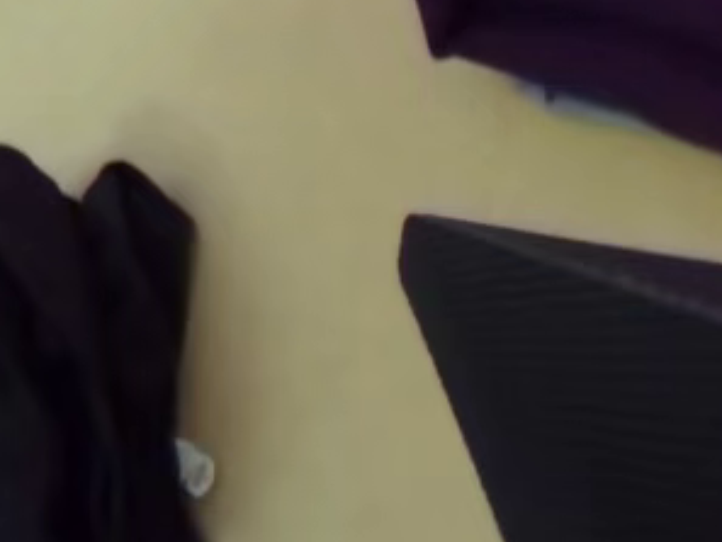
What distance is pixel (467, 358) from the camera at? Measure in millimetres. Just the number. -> 102
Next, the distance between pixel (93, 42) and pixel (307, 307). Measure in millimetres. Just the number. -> 206
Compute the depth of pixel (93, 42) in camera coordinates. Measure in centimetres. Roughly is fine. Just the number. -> 42
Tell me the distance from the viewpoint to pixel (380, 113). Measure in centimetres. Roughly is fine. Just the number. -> 33
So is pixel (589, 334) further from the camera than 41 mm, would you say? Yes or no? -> yes
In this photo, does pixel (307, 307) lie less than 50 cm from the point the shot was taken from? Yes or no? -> yes
